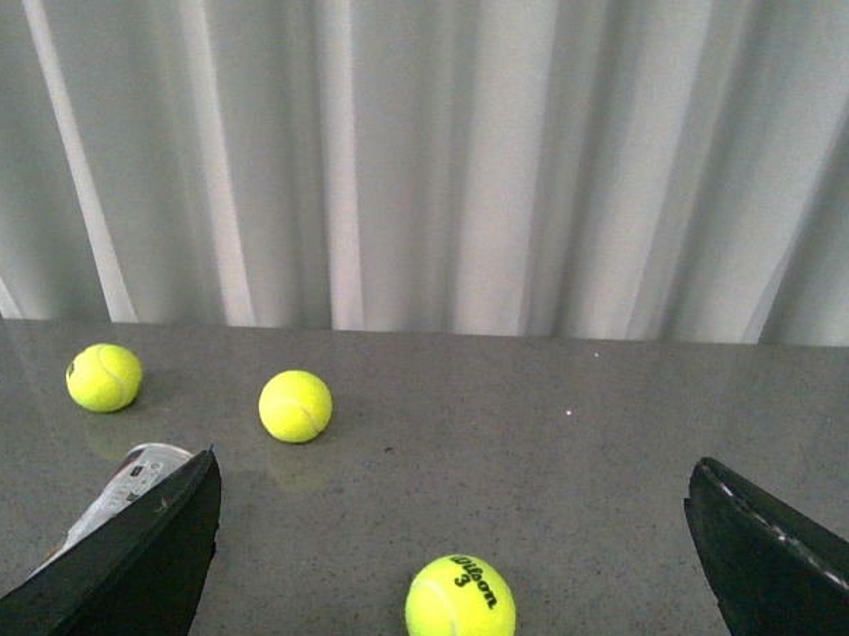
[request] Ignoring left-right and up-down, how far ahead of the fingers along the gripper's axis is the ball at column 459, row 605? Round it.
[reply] I'd say 13 cm.
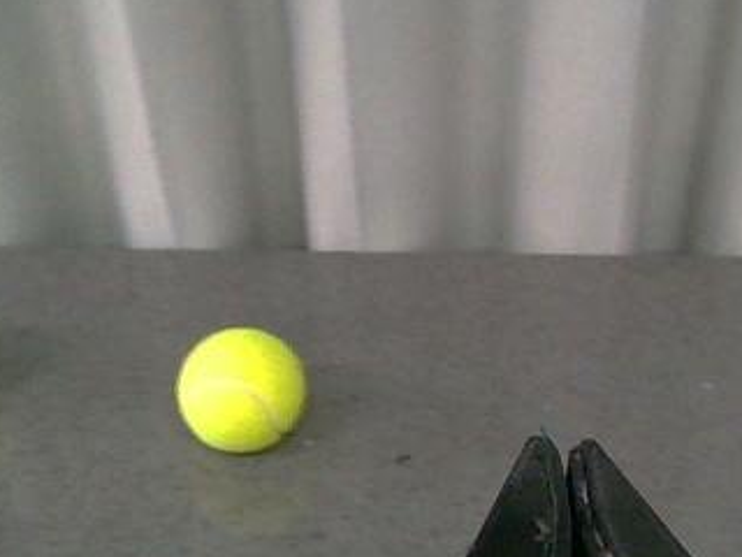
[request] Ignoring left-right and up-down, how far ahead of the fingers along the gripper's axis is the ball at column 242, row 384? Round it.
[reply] I'd say 31 cm.
